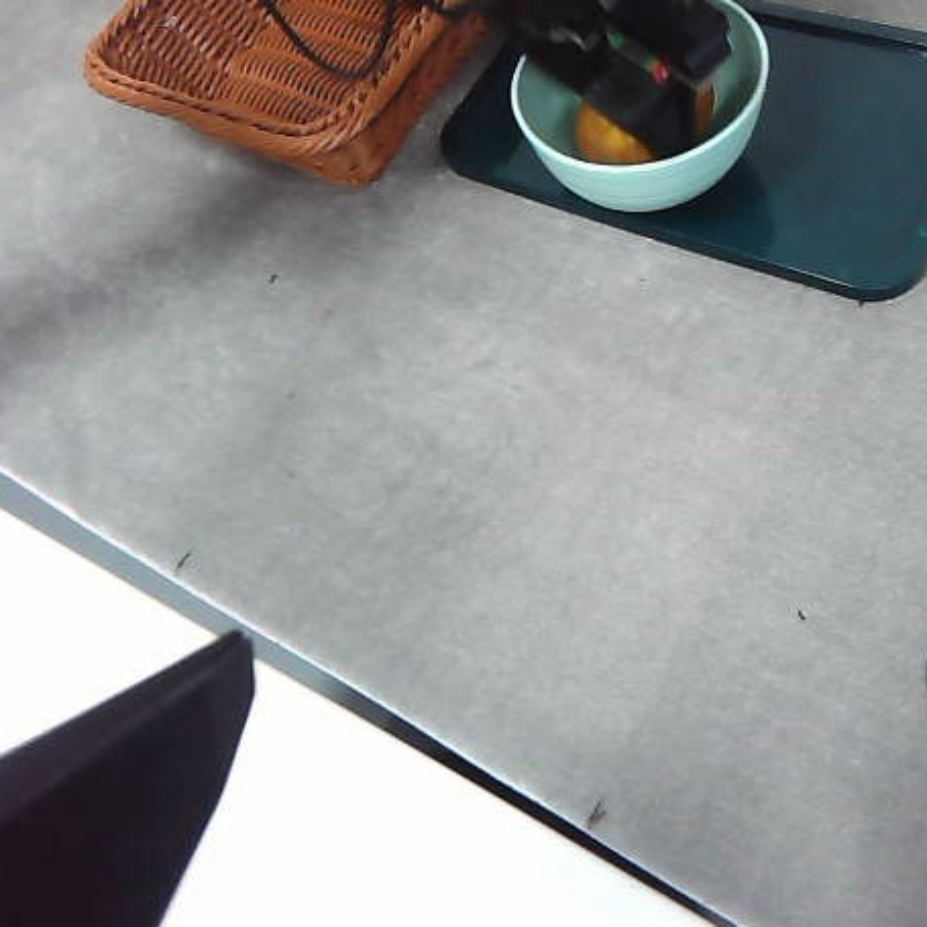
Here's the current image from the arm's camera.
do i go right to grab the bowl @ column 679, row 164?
yes

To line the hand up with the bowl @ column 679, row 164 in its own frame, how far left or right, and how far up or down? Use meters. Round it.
0.04 m to the right, then 0.04 m up

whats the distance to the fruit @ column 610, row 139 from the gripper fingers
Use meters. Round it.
0.35 m

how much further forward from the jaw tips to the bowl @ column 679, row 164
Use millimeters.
305 mm

